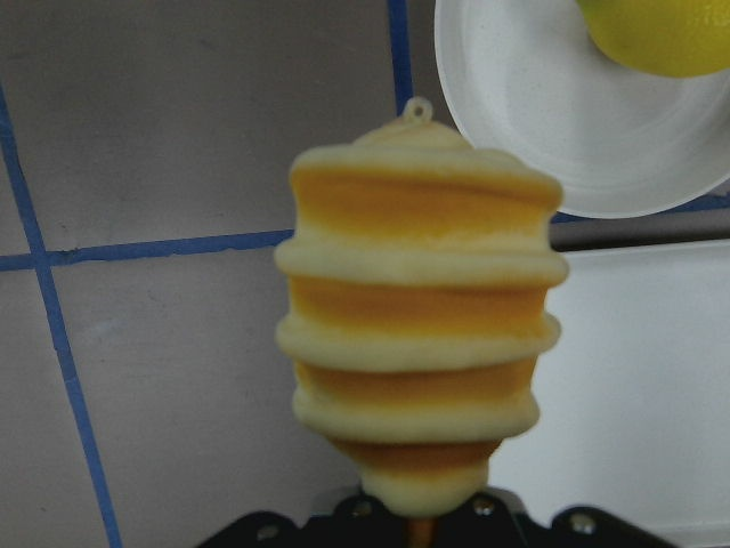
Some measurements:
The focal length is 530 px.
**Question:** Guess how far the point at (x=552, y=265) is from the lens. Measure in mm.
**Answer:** 126 mm

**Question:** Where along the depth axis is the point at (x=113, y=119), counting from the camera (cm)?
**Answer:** 31.2 cm

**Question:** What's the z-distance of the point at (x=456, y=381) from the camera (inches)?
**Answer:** 4.4 in

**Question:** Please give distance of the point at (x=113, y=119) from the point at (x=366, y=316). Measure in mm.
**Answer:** 272 mm

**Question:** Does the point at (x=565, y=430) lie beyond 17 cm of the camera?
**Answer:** yes

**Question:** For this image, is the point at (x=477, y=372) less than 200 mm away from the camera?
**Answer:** yes

